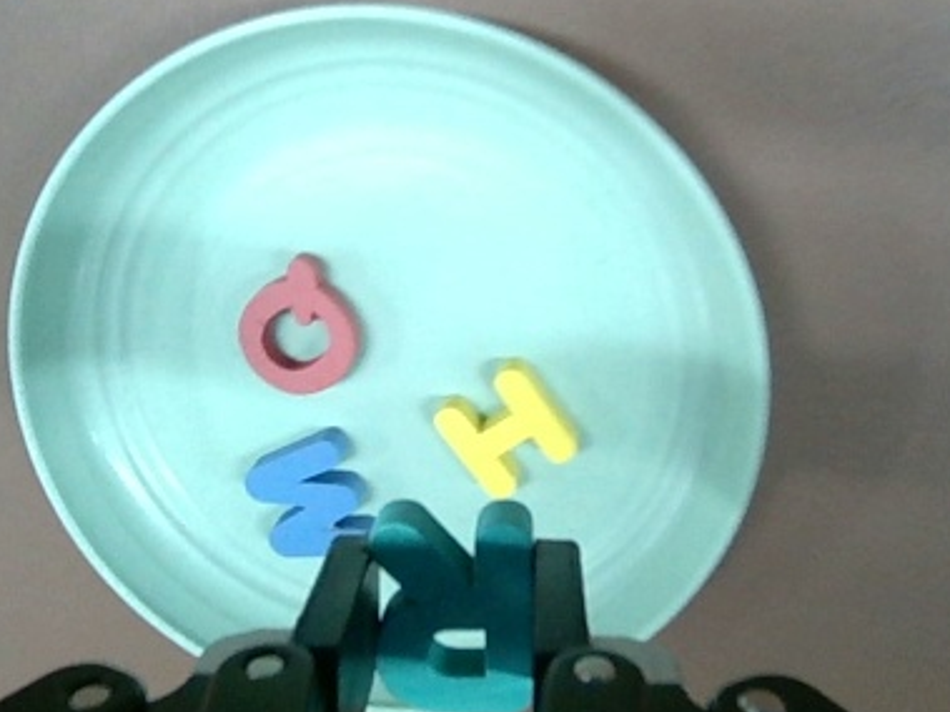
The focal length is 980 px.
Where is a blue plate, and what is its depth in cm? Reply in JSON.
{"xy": [492, 206], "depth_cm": 25.9}
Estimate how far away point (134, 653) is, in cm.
31.5
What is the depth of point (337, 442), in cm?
27.8
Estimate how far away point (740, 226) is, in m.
0.26
